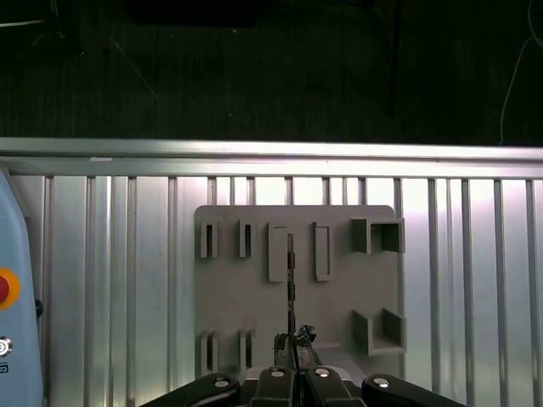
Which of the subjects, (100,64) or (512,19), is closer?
(100,64)

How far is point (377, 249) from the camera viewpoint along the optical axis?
353mm

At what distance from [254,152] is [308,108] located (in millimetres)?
886

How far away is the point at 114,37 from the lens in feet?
3.64

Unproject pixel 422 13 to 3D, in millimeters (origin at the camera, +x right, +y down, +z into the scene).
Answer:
(569, -730, 1247)

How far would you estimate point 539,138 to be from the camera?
1.27 metres

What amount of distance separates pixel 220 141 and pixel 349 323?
23.0 cm

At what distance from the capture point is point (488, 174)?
14.72 inches

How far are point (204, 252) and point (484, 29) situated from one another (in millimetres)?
1494

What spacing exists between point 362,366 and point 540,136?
139.1cm

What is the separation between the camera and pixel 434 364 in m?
0.36

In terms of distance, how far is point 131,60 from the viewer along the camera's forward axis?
1114 mm

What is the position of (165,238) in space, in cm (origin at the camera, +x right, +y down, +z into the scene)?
(-10.6, 3.1, 33.4)

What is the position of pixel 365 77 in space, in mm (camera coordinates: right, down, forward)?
(337, -466, 1200)

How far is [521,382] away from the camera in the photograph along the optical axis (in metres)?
0.37

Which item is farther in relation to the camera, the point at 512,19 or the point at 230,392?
the point at 512,19

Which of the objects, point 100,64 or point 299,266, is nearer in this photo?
point 299,266

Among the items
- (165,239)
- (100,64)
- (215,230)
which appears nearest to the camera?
(215,230)

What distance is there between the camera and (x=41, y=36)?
3.566ft

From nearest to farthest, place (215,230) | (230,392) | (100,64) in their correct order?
(230,392)
(215,230)
(100,64)

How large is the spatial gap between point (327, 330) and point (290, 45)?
1.08m

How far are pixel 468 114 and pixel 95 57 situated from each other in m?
1.34

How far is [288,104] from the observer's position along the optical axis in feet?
3.82
